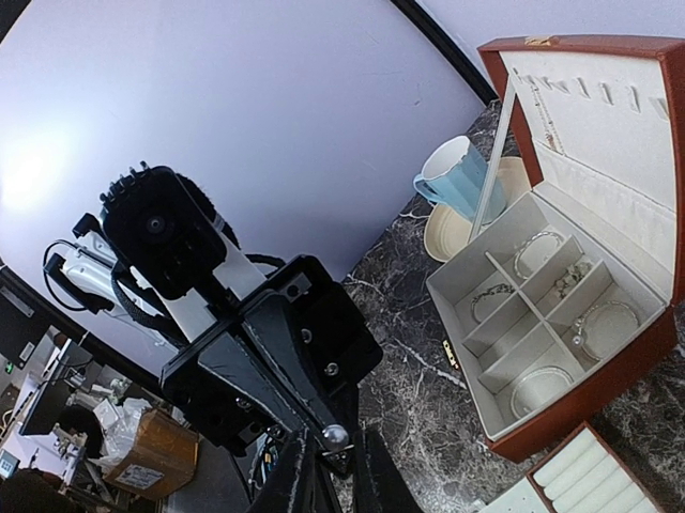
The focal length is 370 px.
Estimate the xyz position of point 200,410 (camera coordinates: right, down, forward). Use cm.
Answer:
(-6.3, 7.3, 15.7)

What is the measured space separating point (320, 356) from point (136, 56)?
0.701m

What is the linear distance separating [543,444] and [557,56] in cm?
30.1

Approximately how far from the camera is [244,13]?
599mm

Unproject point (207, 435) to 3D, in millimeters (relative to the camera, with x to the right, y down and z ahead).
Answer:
(-63, 89, 162)

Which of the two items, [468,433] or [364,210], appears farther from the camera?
[364,210]

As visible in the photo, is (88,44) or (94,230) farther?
(88,44)

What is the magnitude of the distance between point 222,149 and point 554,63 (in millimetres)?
591

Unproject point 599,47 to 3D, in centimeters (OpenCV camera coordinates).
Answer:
(15.4, -12.1, 14.8)

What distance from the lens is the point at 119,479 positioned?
644 millimetres

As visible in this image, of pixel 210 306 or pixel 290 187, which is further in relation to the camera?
pixel 290 187

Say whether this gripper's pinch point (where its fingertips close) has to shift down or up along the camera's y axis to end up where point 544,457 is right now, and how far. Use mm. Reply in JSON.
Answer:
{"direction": "down", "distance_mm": 102}

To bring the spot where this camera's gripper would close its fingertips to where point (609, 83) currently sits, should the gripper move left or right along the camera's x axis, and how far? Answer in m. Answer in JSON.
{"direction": "right", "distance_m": 0.175}

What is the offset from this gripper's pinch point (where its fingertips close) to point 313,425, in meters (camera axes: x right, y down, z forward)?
(-0.006, -0.001, 0.010)

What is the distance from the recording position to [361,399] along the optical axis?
1.536 ft

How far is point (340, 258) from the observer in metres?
0.785

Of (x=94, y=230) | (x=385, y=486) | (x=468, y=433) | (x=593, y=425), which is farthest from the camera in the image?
(x=94, y=230)

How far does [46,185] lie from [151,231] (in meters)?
0.696

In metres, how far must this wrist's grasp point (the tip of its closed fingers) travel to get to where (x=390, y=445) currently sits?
0.335

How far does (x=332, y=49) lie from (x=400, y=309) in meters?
0.524

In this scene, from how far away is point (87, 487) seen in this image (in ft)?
8.053

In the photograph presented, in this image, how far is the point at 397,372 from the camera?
1.482 feet

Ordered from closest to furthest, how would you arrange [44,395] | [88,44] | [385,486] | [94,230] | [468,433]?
[385,486]
[468,433]
[94,230]
[88,44]
[44,395]

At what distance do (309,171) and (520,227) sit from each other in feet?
1.460

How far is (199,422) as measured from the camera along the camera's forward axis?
0.158 m

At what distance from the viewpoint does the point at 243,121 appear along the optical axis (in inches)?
25.99

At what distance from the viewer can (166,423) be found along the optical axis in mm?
713
